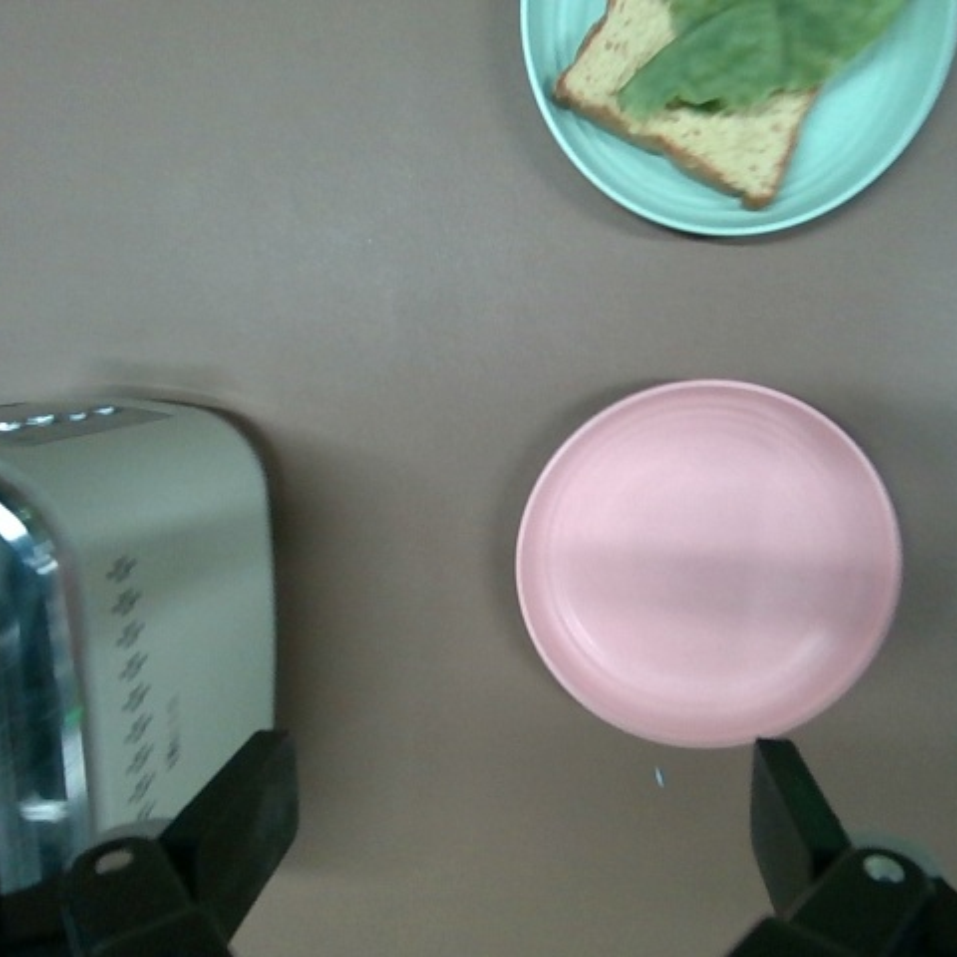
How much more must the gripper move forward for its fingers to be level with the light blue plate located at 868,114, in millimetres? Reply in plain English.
For the fingertips to be even with the light blue plate located at 868,114, the arm must advance 227 mm.

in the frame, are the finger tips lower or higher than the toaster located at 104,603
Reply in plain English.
In the frame, the finger tips appear lower than the toaster located at 104,603.

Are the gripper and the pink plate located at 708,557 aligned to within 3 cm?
no

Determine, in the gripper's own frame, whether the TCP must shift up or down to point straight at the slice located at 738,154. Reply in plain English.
For pointing at the slice located at 738,154, the required vertical shift in the end effector's frame is up.

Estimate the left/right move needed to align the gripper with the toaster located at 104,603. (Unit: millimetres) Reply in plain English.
In the left-right direction, the toaster located at 104,603 is displaced from the claw by 162 mm left.

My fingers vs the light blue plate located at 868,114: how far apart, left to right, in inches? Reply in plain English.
The left/right displacement of the light blue plate located at 868,114 relative to the tool tip is 6 in right.

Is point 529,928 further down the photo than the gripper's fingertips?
Yes.

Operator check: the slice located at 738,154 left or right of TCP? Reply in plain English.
Measured against the claw, the slice located at 738,154 lies right.

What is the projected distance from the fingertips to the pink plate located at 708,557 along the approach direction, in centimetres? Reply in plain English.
Looking down the gripper's axis, the fingertips are behind the pink plate located at 708,557 by 26 cm.

